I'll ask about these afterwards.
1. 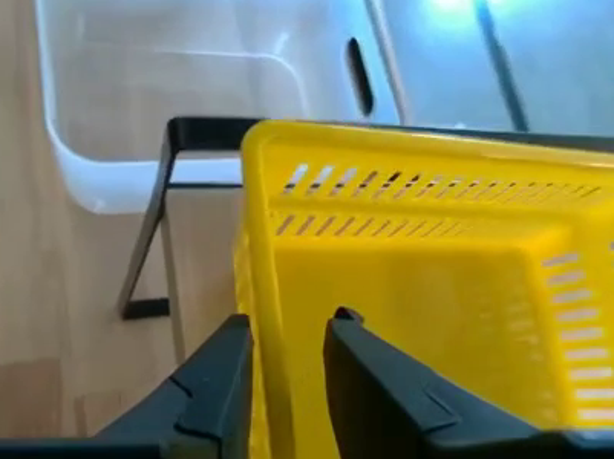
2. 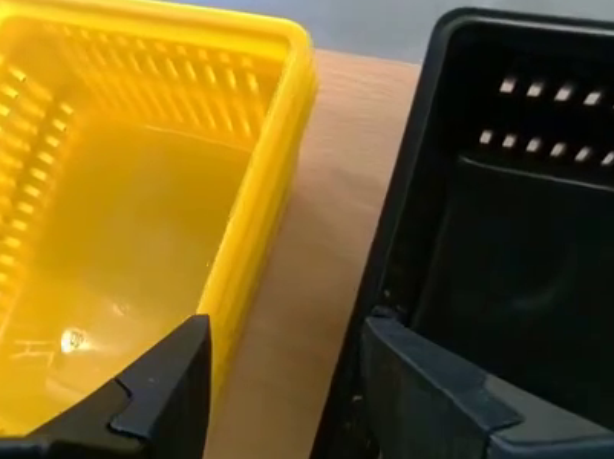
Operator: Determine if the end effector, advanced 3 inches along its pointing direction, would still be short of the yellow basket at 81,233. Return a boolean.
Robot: True
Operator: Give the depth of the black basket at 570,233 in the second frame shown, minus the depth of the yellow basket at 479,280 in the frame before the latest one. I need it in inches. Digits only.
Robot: -1.1
